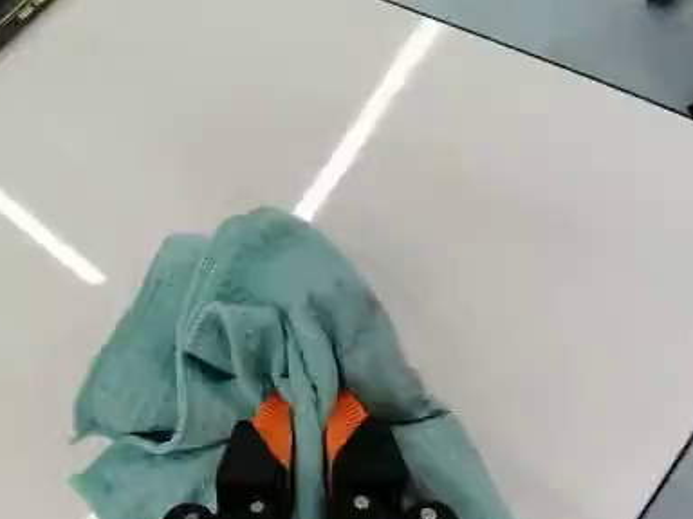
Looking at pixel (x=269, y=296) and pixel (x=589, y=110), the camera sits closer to pixel (x=269, y=296).
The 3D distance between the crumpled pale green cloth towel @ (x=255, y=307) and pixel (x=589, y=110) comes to 18.5 centimetres.
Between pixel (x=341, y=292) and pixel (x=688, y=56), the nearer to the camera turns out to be pixel (x=341, y=292).
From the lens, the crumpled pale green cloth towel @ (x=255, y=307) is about 16.5 centimetres away.
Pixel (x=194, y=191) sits 25.2 centimetres from the camera.
